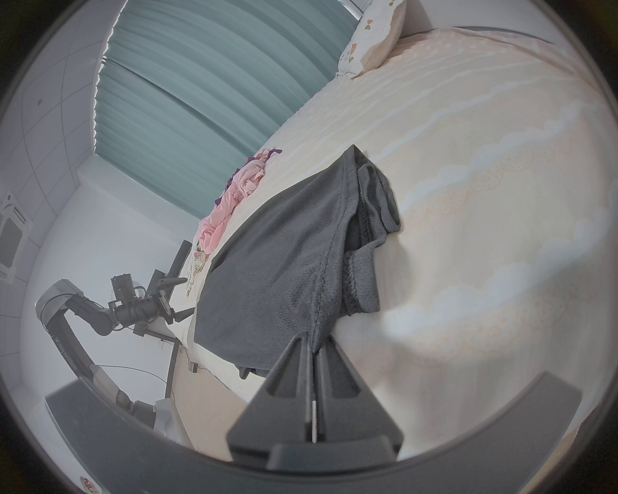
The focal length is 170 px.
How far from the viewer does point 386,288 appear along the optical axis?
0.090 meters

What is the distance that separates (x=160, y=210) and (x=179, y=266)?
981mm

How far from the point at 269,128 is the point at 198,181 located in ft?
4.172

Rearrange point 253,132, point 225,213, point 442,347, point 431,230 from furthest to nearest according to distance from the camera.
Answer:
1. point 253,132
2. point 225,213
3. point 431,230
4. point 442,347

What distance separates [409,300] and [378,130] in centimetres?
20.2

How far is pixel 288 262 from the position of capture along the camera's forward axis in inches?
5.55

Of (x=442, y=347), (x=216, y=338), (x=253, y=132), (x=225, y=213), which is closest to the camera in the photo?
(x=442, y=347)

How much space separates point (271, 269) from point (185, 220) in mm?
3108

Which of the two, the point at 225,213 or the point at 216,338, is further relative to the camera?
the point at 225,213

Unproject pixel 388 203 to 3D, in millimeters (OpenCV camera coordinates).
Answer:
(58, -33, 113)

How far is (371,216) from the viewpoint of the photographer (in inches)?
4.31

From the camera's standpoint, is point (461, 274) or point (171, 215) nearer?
point (461, 274)

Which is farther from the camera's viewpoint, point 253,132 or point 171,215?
point 171,215

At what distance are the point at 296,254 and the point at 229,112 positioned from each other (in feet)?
6.110

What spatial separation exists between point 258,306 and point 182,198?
2.964 metres

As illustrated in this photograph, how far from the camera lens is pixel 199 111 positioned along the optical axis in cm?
118.6

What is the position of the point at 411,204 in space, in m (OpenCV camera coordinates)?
(0.071, -0.030, 0.102)

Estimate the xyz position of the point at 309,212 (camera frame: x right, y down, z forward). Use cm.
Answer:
(0.1, -3.4, 15.7)

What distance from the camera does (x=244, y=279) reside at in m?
0.176

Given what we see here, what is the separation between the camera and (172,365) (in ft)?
5.965

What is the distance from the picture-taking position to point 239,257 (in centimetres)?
20.8

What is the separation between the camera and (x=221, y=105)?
1.165 metres

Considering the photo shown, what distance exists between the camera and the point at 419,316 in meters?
0.071
